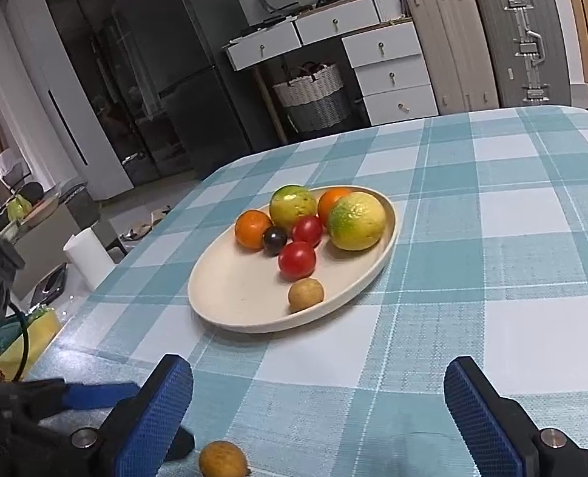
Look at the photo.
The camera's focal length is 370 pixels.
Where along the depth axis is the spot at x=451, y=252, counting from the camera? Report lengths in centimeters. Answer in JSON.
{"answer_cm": 29}
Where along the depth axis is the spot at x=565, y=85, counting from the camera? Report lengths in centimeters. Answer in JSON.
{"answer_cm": 152}
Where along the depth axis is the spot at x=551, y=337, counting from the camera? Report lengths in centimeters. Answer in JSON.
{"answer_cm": 18}
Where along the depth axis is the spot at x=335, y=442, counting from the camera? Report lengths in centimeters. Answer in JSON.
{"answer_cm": 19}
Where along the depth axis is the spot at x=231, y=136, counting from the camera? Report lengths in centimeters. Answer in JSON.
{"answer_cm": 265}
